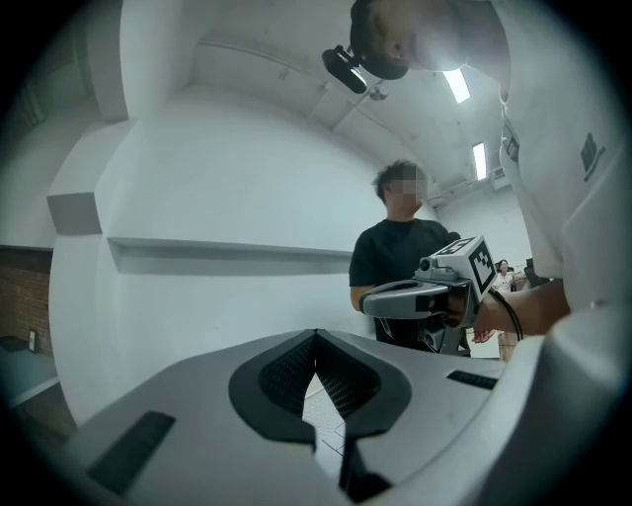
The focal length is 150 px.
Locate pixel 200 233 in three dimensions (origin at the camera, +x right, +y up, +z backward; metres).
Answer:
(-0.586, 0.104, -0.640)

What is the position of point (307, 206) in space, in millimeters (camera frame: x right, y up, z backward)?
(-67, 349, -1047)

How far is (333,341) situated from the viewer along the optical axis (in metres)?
0.093

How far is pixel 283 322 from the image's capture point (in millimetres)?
898

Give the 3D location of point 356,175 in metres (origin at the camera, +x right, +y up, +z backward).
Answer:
(0.458, 0.902, -1.557)

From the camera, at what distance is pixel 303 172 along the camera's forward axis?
1.131 m

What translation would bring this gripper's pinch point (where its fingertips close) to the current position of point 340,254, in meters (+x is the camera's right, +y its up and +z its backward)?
(0.184, 0.051, -1.104)

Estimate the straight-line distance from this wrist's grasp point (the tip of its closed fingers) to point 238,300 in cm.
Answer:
85.9

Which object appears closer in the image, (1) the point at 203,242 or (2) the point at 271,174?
(1) the point at 203,242

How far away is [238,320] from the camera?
2.510ft

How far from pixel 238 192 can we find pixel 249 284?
56.4 cm

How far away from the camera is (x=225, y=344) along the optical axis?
2.260ft

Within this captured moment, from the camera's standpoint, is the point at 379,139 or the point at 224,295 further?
the point at 379,139

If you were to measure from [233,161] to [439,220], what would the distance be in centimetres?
443.3

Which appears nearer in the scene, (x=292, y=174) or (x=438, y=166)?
(x=292, y=174)

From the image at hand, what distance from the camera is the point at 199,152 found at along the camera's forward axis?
710mm

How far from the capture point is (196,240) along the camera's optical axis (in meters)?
0.622

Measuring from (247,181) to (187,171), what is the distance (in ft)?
1.251

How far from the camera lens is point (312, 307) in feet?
3.371

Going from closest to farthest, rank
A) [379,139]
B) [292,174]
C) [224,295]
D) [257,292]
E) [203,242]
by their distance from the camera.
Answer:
[203,242] → [224,295] → [257,292] → [292,174] → [379,139]

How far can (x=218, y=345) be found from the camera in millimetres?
668

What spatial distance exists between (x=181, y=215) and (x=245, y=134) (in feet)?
2.739

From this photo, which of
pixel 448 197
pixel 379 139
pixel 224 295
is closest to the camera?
pixel 224 295

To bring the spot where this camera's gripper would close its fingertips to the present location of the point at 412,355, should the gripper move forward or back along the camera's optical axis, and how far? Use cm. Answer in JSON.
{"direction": "back", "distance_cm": 5.1}

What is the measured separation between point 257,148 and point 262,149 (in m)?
0.040

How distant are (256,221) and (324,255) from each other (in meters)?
0.591

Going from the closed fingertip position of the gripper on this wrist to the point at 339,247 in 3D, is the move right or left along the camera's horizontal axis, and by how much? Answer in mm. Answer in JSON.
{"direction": "right", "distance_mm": 157}
